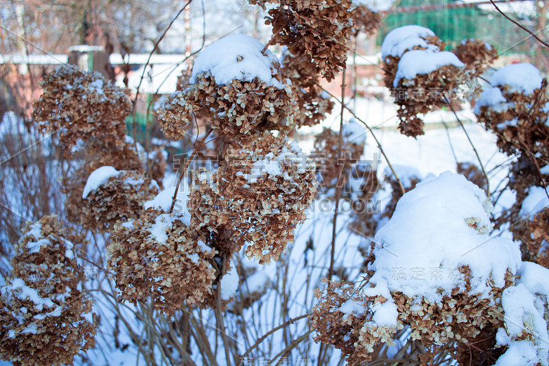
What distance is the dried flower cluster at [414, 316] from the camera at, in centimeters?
41.5
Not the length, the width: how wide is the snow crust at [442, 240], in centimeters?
13.1
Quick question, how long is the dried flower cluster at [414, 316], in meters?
0.178
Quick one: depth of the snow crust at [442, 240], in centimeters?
42.5
